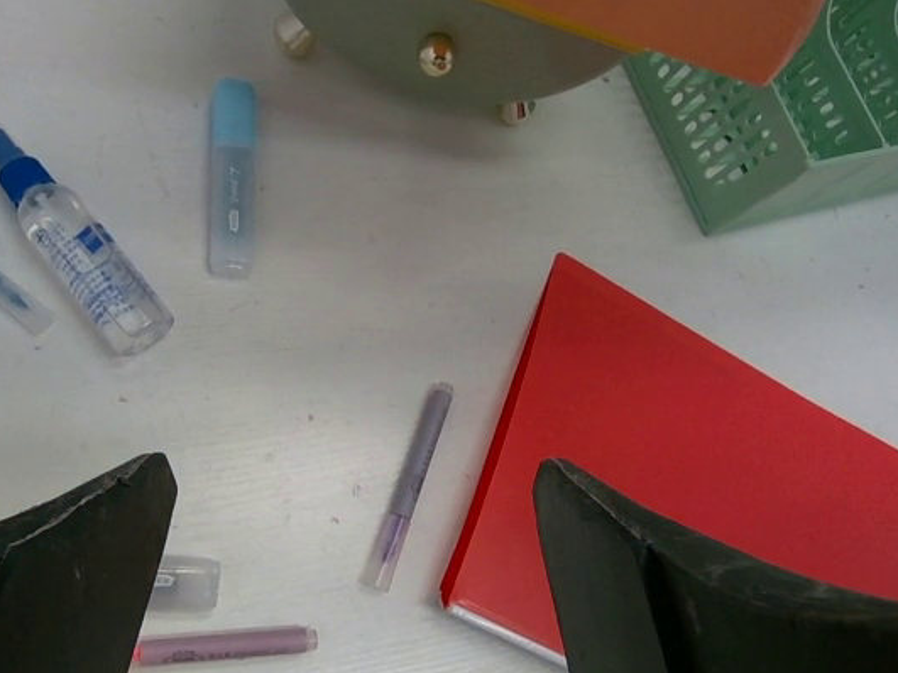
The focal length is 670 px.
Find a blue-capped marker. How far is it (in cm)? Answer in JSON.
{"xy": [235, 110], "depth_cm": 37.1}
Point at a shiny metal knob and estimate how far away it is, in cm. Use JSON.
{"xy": [438, 51], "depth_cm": 36.9}
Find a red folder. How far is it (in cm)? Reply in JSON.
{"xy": [621, 391], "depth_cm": 41.6}
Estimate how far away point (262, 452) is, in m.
0.341
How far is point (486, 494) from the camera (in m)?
0.358
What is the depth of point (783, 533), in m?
0.424
